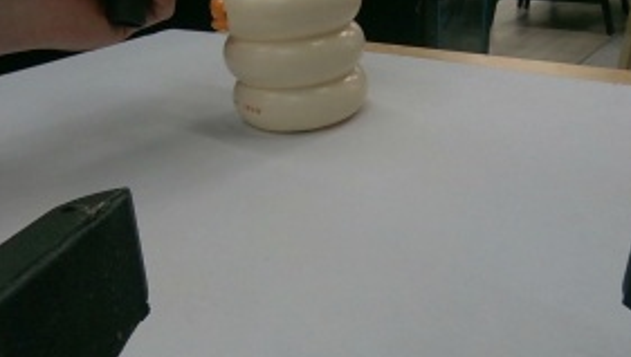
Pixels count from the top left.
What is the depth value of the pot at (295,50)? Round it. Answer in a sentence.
Relative to the camera, the pot at (295,50) sits at a depth of 33 centimeters.

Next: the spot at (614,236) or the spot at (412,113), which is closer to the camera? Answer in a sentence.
In this photo, of the spot at (614,236) and the spot at (412,113), the one closer to the camera is the spot at (614,236).

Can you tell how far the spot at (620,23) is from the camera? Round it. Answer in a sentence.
In camera coordinates, the spot at (620,23) has a depth of 310 centimeters.

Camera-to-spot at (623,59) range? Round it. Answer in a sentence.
The picture puts the spot at (623,59) at a depth of 138 centimeters.

